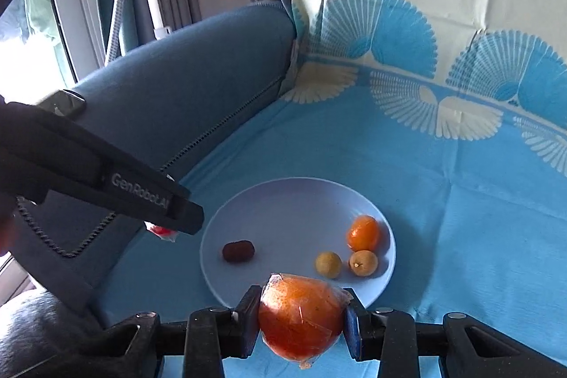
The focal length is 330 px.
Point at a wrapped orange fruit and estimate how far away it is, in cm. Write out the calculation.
Location: (300, 319)
Edge pixels: (260, 297), (338, 337)
Apparent size = sqrt((338 - 260)**2 + (337 - 297)**2) = 88 px
Actual size ~ 3.2 cm
Depth = focal length * actual size / apparent size = 330 * 3.2 / 88 = 12.0 cm
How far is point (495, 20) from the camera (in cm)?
44.3
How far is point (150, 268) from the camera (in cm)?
32.6
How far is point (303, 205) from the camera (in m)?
0.382
